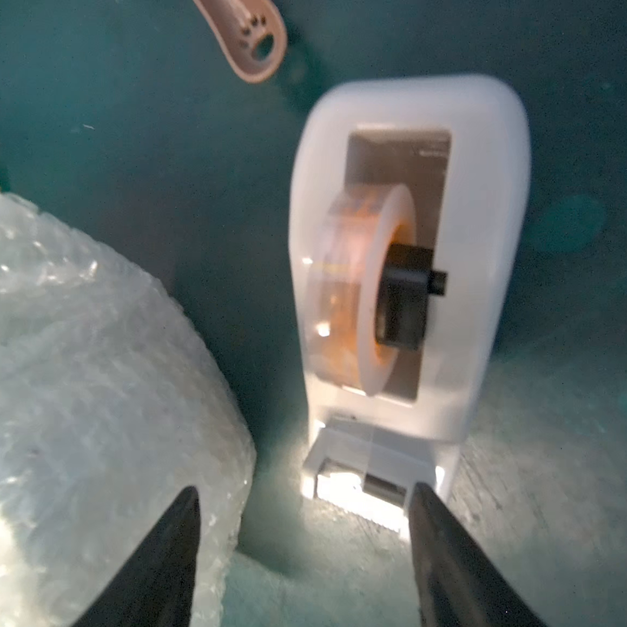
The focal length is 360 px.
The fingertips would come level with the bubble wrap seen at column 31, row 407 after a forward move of 1.9 cm.
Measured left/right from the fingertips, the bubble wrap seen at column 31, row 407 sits 7.6 cm to the left.
